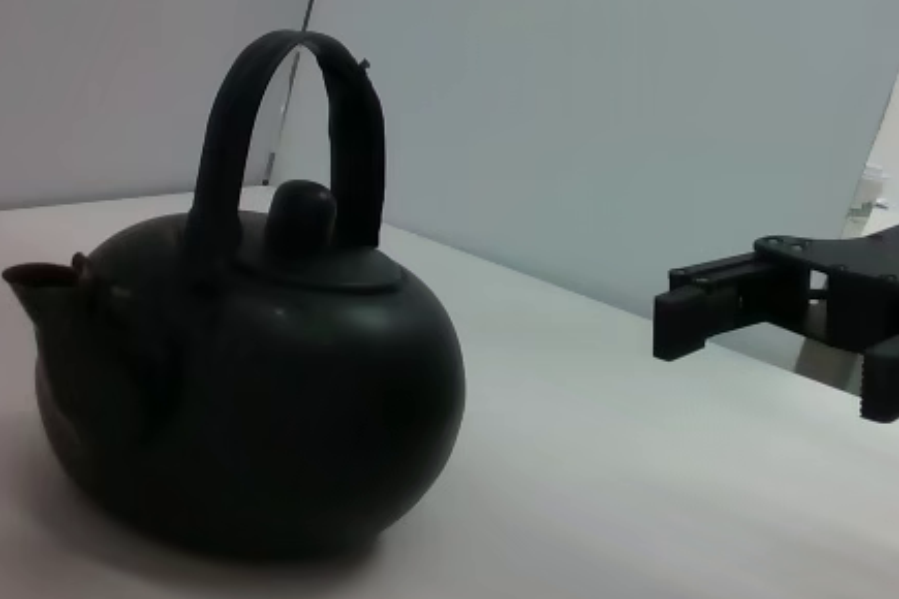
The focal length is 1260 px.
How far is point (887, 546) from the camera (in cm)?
54.8
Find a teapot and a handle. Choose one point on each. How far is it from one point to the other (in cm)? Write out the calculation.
Teapot: at (249, 376), depth: about 35.1 cm
Handle: at (211, 238), depth: about 35.7 cm
Offset in the image plane: about 4.0 cm
Depth offset = 35.7 - 35.1 = 0.6 cm
Distance = sqrt(offset in the image plane^2 + depth offset^2) = sqrt(4.0^2 + 0.6^2) = 4.0 cm
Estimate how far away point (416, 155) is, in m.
0.894
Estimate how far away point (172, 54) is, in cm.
77.2
